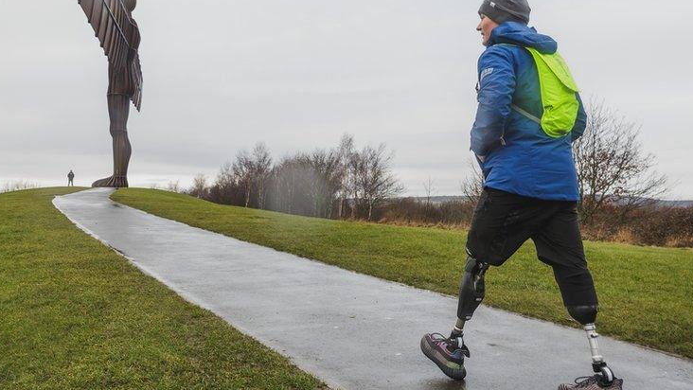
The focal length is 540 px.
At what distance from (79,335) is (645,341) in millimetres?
4693

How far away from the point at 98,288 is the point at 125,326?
1.88 metres

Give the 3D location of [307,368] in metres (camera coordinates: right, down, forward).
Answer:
(-0.28, 1.21, 3.81)

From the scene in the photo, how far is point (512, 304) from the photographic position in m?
5.90

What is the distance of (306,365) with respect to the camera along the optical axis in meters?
3.87

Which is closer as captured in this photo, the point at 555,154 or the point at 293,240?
the point at 555,154

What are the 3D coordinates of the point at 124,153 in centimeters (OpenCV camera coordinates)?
(-1544, -286, 3683)

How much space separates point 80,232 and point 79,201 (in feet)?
43.1

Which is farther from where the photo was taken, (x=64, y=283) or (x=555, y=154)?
(x=64, y=283)

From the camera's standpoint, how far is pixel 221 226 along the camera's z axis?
1439 centimetres

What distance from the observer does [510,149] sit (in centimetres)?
340

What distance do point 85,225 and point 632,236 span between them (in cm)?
2572

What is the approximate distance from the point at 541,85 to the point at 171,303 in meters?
4.12

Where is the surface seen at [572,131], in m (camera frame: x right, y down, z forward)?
(1.43, -0.41, 3.53)

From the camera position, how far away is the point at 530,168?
3328mm

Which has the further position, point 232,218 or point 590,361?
point 232,218

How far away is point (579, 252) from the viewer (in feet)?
11.3

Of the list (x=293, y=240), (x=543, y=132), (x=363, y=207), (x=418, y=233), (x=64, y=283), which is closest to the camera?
(x=543, y=132)

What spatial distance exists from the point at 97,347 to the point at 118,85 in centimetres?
3334

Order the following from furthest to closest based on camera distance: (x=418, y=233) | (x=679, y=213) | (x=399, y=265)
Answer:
(x=679, y=213) > (x=418, y=233) > (x=399, y=265)

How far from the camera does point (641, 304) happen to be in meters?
6.17

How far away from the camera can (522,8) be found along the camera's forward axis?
3.58 metres

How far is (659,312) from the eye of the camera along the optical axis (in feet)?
18.8
